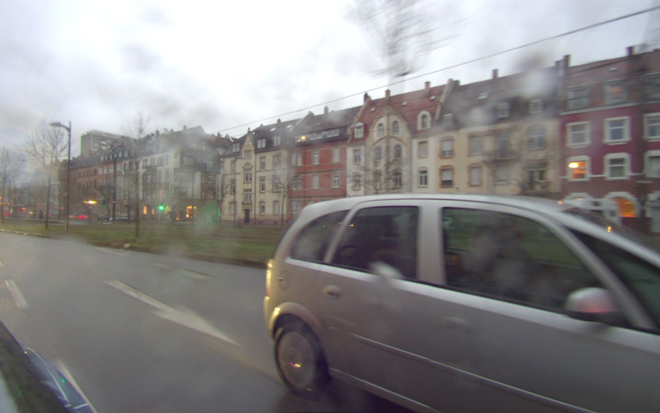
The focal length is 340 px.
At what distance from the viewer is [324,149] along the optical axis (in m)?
49.2

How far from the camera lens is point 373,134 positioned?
44512 mm

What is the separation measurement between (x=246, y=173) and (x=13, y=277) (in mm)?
53025

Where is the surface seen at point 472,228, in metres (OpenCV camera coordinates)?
(0.86, 0.13, 2.00)

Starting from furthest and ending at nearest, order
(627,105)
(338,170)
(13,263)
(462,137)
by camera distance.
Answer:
(338,170), (462,137), (627,105), (13,263)

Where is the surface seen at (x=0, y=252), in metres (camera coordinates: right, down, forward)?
(-11.30, 1.60, 11.94)

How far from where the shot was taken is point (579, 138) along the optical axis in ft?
104

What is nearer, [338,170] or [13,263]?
[13,263]

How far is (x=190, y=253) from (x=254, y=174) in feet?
158

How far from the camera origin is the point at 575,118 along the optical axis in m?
31.9

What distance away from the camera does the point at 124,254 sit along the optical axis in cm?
1085

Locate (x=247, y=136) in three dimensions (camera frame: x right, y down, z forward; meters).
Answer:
(-13.28, -11.43, 58.93)

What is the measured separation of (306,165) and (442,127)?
2052cm

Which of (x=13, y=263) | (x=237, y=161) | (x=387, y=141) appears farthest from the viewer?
(x=237, y=161)

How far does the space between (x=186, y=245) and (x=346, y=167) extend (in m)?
36.6

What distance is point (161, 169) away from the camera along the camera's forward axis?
76.5 meters

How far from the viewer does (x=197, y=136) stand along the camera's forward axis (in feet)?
252

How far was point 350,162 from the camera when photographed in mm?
46504

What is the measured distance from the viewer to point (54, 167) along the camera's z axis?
23.8 m

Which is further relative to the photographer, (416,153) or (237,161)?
(237,161)

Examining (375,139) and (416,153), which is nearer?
(416,153)

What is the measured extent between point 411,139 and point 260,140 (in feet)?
87.8

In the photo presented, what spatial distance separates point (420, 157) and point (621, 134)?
18.1 meters
